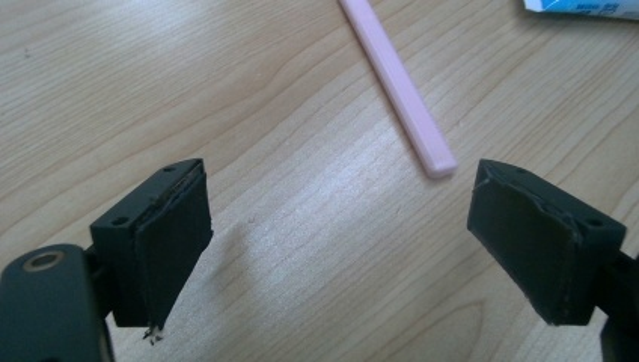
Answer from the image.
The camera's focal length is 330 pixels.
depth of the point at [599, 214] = 66 millimeters.
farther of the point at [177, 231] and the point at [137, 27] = The point at [137, 27].
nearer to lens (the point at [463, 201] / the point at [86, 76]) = The point at [463, 201].
